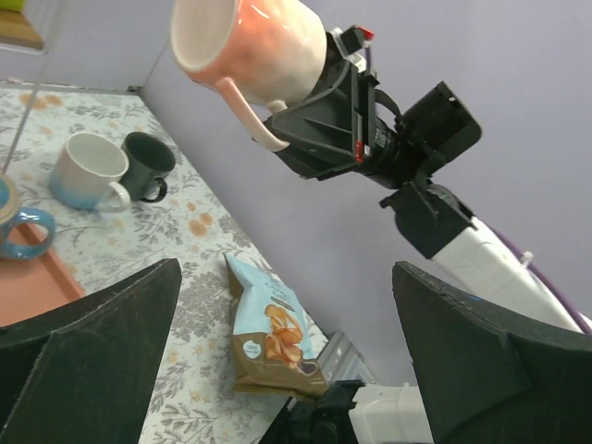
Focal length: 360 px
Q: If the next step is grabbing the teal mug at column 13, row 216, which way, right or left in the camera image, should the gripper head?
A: Left.
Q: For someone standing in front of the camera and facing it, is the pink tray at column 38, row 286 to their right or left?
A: Right.
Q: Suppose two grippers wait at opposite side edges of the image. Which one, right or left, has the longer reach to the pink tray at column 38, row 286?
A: Right.
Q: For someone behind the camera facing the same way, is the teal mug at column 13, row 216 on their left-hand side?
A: Yes.
